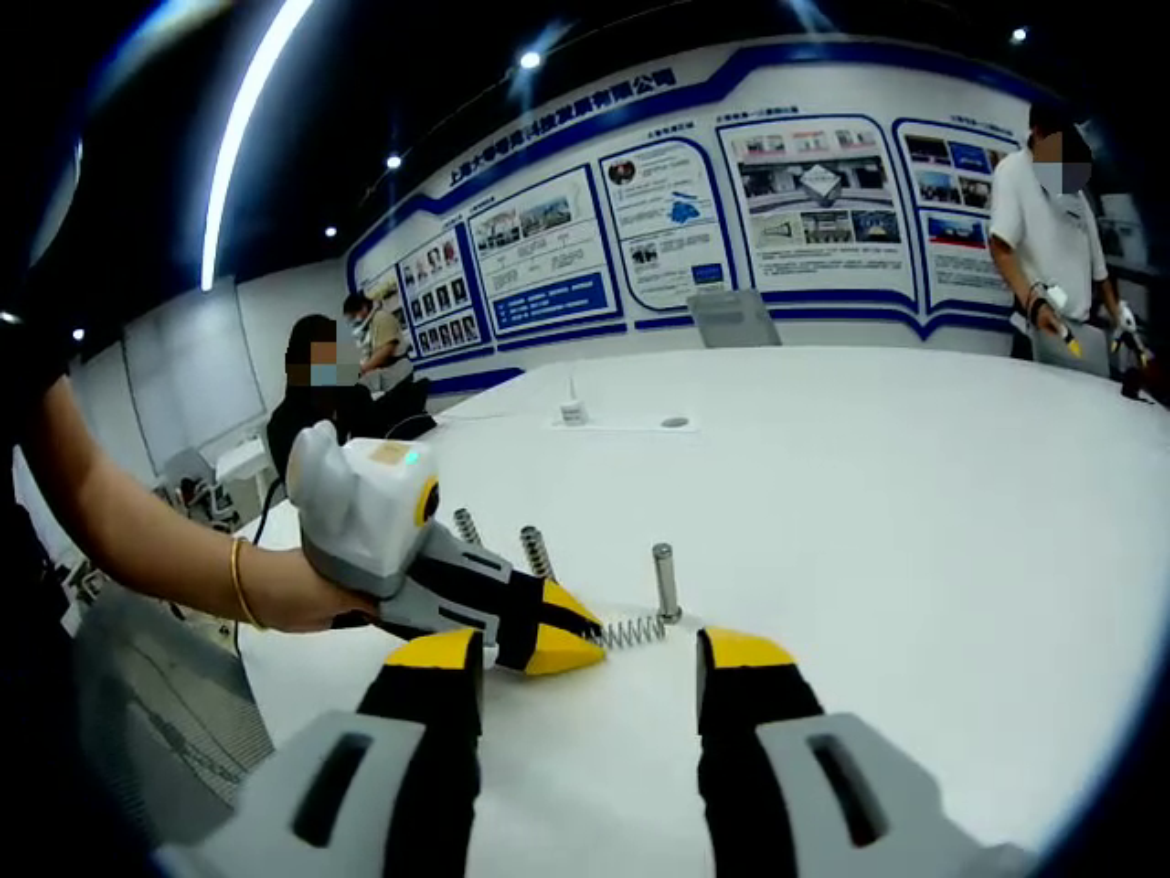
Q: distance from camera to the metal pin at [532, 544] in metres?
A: 0.260 metres
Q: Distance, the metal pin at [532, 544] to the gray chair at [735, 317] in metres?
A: 1.437 metres
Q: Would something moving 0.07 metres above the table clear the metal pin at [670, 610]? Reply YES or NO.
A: YES
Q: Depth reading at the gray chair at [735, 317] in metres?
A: 1.406 metres
